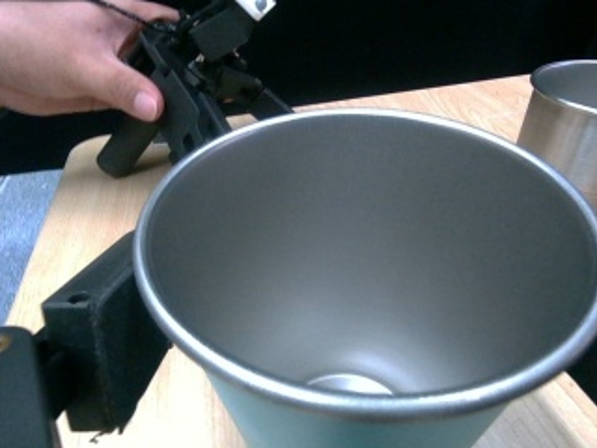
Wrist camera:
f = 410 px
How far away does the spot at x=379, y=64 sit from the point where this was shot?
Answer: 1.148 m
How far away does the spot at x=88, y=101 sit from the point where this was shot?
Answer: 0.264 m
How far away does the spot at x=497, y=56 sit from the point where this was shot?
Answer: 1.214 m
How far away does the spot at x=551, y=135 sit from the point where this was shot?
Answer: 0.190 m
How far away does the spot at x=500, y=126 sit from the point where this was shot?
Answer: 0.347 m
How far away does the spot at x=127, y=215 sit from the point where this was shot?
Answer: 0.270 m
